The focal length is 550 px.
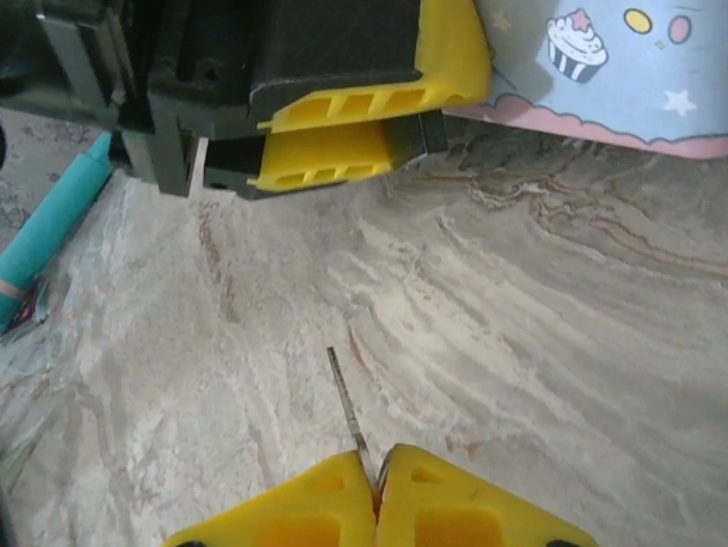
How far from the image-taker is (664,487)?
0.12m

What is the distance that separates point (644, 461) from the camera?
13.0 cm

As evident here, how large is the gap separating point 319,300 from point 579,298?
0.368ft

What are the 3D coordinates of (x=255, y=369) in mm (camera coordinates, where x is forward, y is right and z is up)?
(243, -48, -42)

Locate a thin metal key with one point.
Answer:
(343, 393)

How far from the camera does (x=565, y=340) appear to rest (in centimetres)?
15.7

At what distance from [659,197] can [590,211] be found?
20 mm

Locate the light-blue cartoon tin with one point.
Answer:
(650,35)

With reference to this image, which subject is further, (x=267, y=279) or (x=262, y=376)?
(x=267, y=279)

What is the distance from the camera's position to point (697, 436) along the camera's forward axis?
126 mm

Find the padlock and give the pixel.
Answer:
(189, 153)

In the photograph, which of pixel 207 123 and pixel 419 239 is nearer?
pixel 207 123

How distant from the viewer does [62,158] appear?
0.61m

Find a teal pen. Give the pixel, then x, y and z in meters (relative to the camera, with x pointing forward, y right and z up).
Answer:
(33, 253), at (0.482, -0.291, 0.017)

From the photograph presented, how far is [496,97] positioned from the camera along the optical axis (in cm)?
14.2

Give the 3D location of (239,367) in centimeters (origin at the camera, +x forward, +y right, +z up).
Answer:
(25.0, -5.7, -4.3)

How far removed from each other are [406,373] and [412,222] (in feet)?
0.21

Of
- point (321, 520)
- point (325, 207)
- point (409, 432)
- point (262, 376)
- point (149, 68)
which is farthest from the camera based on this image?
point (325, 207)

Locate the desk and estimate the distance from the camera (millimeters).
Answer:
[551, 332], 161 millimeters

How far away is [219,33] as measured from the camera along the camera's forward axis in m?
0.10

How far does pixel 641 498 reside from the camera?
127 millimetres

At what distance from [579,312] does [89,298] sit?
36.4 cm
